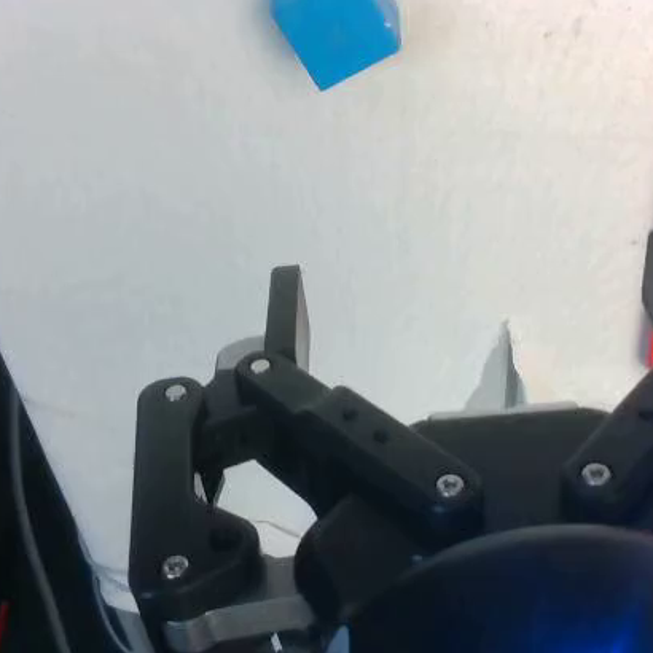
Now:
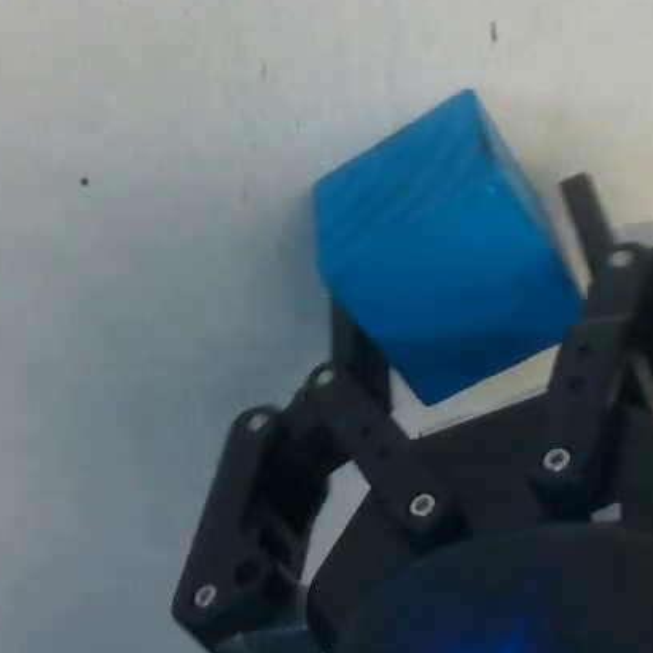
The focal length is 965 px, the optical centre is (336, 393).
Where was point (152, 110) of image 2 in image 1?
out of view
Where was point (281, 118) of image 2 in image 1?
out of view
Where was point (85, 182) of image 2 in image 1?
out of view
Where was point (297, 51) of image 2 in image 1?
out of view
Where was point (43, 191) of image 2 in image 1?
out of view
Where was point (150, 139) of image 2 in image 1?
out of view
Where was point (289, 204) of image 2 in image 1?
out of view
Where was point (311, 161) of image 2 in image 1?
out of view
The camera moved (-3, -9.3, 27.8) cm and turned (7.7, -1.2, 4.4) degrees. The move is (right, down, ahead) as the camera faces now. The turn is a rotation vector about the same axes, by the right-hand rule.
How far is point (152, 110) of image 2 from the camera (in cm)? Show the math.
Match in image 1: out of view, so can't triangulate
Depth ≈ 25.3 cm
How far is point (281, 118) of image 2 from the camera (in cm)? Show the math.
Match in image 1: out of view, so can't triangulate
Depth ≈ 25.4 cm
